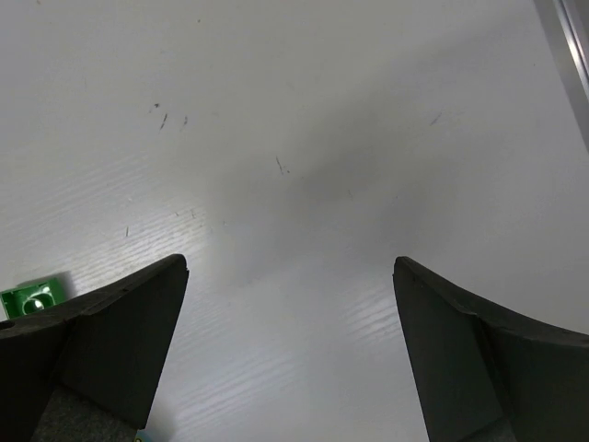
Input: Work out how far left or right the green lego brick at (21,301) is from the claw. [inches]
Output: Measured left/right from the fingertips, the green lego brick at (21,301) sits 7.1in left.
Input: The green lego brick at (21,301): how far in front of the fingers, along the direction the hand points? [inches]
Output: To be level with the green lego brick at (21,301), the gripper must still advance 1.1in.
